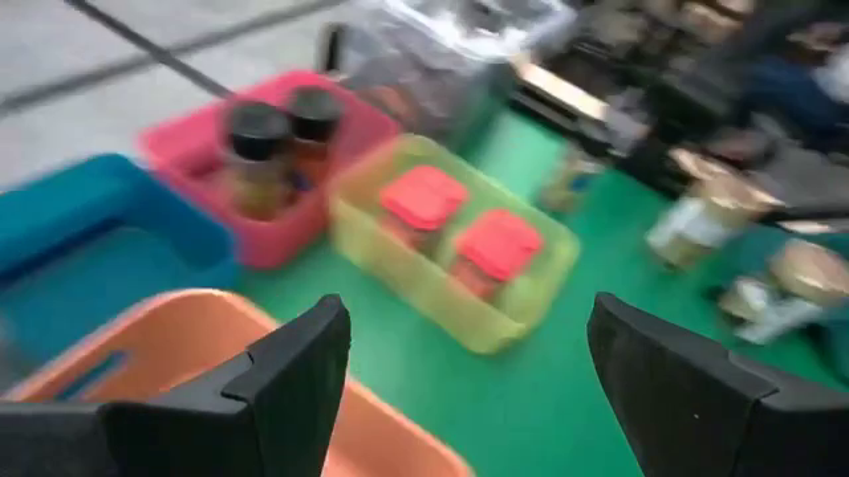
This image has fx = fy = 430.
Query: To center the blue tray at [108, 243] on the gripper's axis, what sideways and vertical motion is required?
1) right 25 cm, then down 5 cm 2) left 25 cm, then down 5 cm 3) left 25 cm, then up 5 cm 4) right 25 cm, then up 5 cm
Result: 2
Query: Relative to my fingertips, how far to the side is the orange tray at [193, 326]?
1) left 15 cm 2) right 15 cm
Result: 1
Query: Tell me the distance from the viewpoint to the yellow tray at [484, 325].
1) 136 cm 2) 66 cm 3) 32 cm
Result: 3
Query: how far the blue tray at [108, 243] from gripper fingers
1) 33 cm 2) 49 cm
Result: 1
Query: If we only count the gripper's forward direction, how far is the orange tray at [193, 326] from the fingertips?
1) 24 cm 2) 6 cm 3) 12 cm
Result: 3
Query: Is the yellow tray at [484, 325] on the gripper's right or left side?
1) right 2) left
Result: 1
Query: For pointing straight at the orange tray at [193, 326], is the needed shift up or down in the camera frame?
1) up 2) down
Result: 2
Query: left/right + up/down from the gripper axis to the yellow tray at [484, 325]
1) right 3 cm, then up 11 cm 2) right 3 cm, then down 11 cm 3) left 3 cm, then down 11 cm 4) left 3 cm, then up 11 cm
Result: 2
